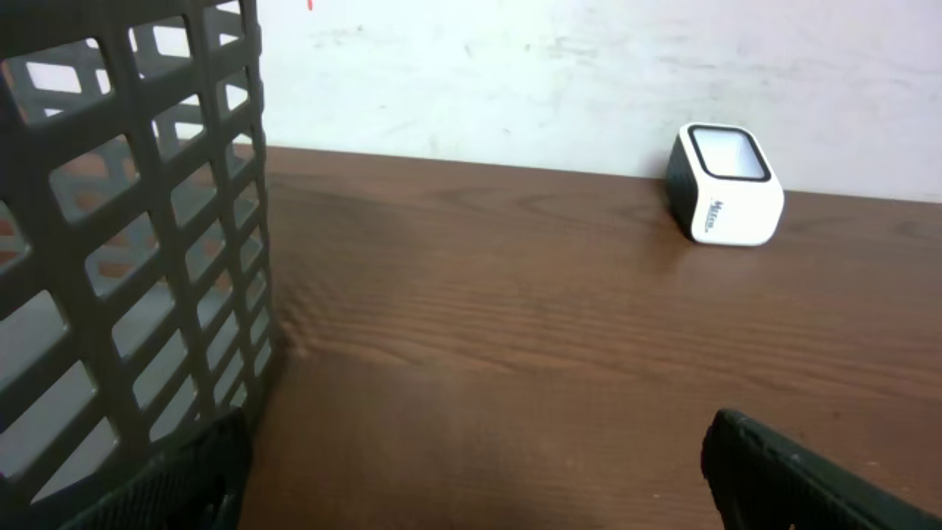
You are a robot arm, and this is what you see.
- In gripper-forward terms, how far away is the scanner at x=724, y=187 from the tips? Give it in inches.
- Around 14.0 inches forward.
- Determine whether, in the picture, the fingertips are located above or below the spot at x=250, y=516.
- The fingertips appear above the spot at x=250, y=516 in the picture.
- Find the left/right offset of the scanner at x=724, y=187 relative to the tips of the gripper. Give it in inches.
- 9.1 inches right or so.
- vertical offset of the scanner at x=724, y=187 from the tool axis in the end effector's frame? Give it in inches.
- You'd move 2.2 inches down.
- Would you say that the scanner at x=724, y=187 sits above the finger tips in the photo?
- Yes.
